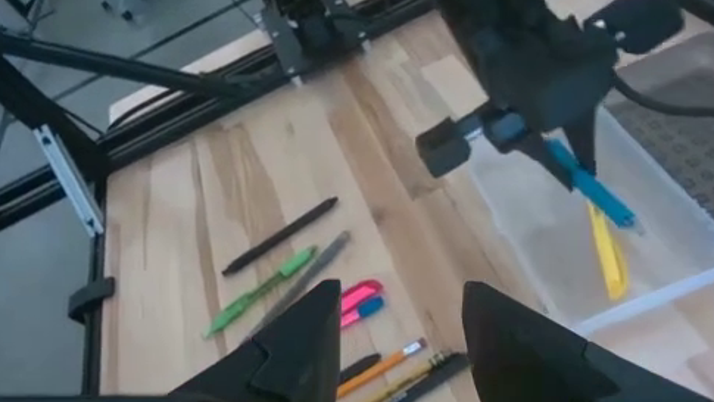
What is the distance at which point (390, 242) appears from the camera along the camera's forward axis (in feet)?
1.518

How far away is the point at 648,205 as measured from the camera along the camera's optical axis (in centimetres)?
39.7

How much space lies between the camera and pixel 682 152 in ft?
1.360

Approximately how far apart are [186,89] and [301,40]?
0.168m

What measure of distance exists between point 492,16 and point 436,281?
0.224m

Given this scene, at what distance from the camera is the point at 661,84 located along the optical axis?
465 millimetres

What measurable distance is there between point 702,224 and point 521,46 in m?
0.195

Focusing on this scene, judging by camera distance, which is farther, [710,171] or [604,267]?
[710,171]

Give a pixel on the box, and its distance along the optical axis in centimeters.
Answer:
[688, 249], 36.6 centimeters

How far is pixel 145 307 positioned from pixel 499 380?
1.671 feet

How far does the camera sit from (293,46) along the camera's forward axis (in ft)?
2.208

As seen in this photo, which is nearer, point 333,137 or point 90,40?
point 333,137

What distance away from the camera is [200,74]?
651mm

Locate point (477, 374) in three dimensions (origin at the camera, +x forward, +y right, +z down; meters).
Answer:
(0.095, 0.024, 0.035)

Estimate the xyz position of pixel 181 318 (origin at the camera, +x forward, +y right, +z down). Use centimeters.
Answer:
(49.0, -18.2, 12.2)

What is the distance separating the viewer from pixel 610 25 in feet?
1.027

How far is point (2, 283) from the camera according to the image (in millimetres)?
2076

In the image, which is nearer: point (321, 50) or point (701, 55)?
point (701, 55)
